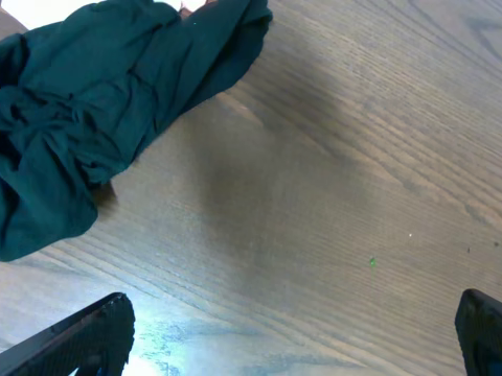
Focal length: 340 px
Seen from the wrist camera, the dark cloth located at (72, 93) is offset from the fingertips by 160 millimeters left.
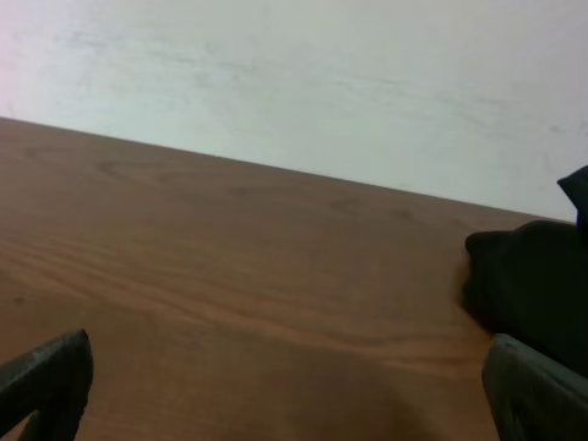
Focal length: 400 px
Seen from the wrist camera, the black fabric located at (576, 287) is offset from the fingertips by 210 millimeters right.
